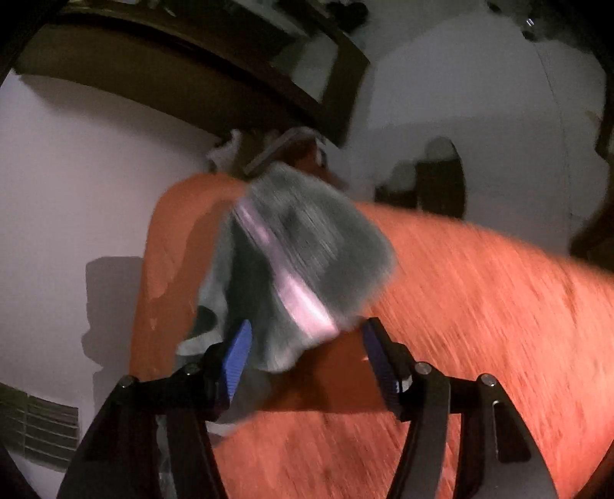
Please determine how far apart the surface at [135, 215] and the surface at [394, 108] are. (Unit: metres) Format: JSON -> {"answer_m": 1.175}
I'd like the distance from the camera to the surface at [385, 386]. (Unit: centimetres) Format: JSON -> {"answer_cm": 7.9}
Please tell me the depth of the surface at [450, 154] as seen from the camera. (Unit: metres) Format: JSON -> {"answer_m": 0.535}
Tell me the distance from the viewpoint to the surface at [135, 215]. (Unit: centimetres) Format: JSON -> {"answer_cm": 85.7}
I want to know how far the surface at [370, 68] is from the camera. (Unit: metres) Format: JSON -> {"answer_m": 0.818}
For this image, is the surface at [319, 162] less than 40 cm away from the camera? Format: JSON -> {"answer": false}
